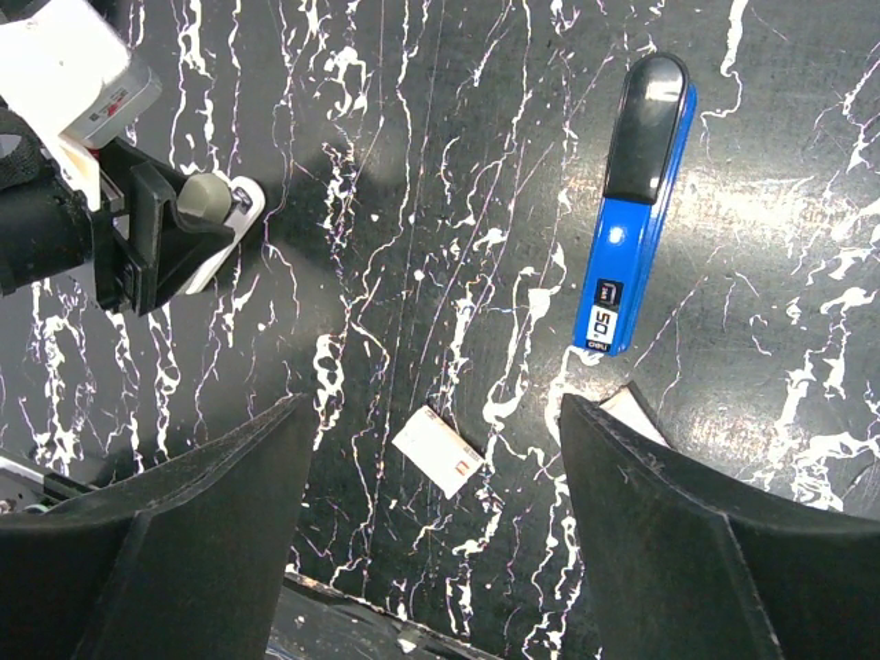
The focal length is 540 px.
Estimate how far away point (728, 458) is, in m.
0.302
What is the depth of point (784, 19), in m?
0.261
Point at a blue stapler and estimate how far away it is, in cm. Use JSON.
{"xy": [657, 102], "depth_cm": 23.8}
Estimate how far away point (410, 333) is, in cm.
36.2
